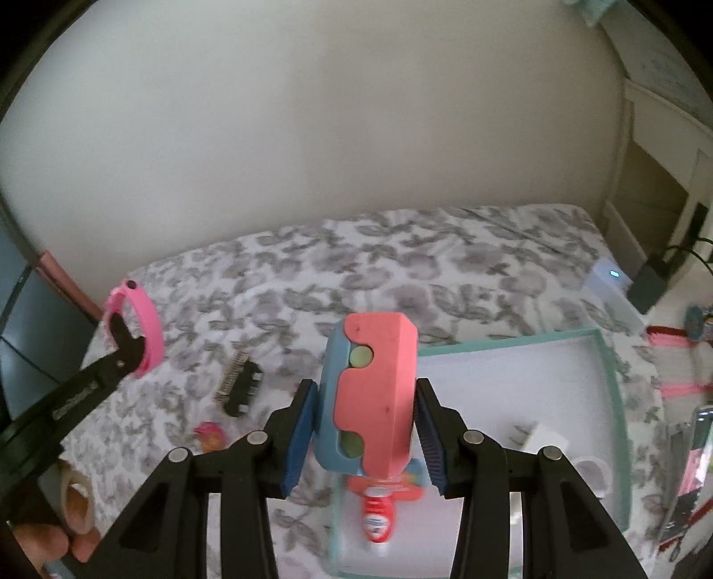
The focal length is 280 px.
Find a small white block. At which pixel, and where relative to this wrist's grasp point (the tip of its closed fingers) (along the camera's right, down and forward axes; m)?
[546, 439], offset (0.165, 0.076, 0.057)

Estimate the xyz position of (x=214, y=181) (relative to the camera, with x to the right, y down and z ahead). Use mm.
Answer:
(-309, -279, 469)

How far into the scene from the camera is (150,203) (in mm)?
510

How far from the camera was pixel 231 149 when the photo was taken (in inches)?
16.21

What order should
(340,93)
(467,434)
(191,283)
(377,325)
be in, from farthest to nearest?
(191,283) → (340,93) → (377,325) → (467,434)

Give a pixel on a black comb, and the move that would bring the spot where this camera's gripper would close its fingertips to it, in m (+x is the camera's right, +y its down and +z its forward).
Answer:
(241, 388), offset (-0.148, 0.054, 0.175)

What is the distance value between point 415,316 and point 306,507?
0.836ft

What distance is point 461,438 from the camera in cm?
7.4

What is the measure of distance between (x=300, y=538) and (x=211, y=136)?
642 mm

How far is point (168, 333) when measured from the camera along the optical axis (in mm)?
441

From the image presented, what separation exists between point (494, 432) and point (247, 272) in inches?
17.96

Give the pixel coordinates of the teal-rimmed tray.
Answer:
(614, 393)

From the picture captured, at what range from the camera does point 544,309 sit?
0.286m

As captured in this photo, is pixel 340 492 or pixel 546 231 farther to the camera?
pixel 546 231

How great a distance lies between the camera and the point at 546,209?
1.240ft

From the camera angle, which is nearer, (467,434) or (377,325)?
(467,434)

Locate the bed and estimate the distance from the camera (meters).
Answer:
(401, 267), 0.379 meters

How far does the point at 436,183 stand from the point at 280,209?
1.012ft

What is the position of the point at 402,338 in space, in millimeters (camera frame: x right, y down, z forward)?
(17, 10, 110)

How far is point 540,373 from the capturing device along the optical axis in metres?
0.247

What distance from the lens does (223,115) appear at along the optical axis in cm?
35.3
